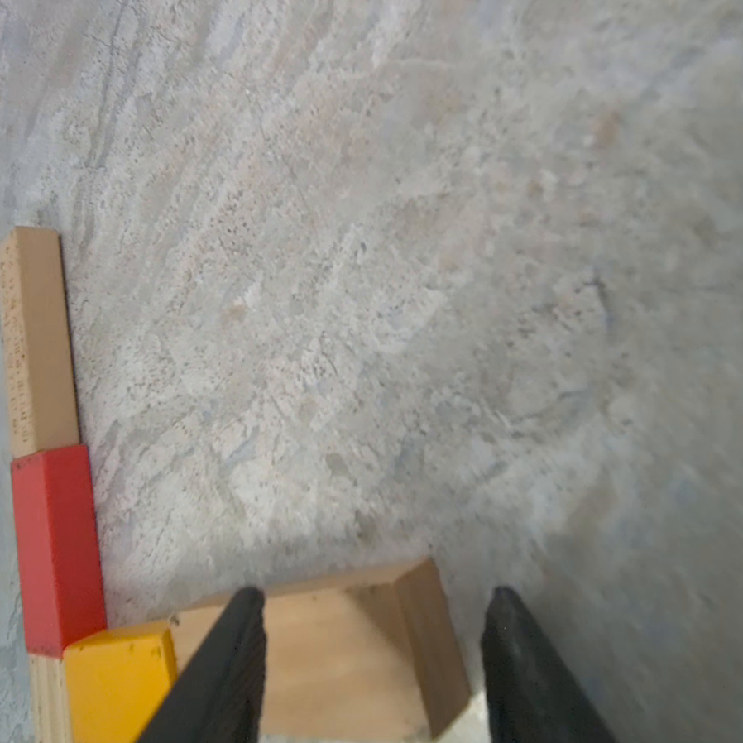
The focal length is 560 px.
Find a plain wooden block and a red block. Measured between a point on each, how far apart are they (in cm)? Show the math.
Plain wooden block: at (43, 408), depth ≈ 18.9 cm
Red block: at (54, 497), depth ≈ 18.0 cm
Offset in the image plane ≈ 2.7 cm
Depth offset = 18.9 - 18.0 = 0.9 cm
Straight-line distance = √(offset in the image plane² + depth offset²) = √(2.7² + 0.9²) = 2.8 cm
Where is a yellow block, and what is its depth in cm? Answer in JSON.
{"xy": [120, 666], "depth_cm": 14.9}
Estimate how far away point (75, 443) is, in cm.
19.2
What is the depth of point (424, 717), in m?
0.093
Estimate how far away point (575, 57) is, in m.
0.092
